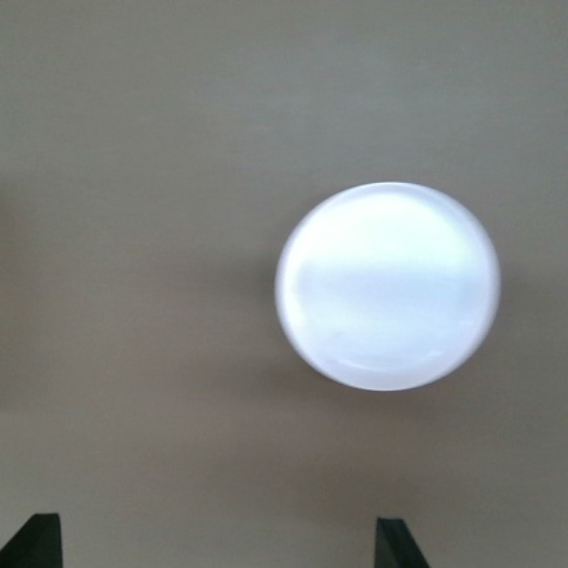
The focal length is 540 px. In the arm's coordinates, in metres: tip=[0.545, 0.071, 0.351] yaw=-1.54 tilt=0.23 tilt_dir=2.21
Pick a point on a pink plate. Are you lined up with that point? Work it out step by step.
Pink plate: at (387, 287)
Going straight down, the gripper lands at: (312, 310)
Gap right in the image ≈ 0.066 m
Gap up in the image ≈ 0.021 m
Image right, in the arm's axes = (cos(yaw), sin(yaw)) = (cos(-1.54), sin(-1.54)) = (0.031, -1.000)
Image up, in the arm's axes = (-sin(yaw), cos(yaw)) = (1.000, 0.031)
Move = gap right × image right + gap up × image up = 0.066 × (0.031, -1.000) + 0.021 × (1.000, 0.031) = (0.023, -0.065) m
New position = tip + move = (0.545, 0.071) + (0.023, -0.065) = (0.568, 0.006) m
Length of the move = √(0.023² + (-0.065)²) = 0.069 m
Lined up (within 0.02 m)? 0.069 ≥ 0.02, so no
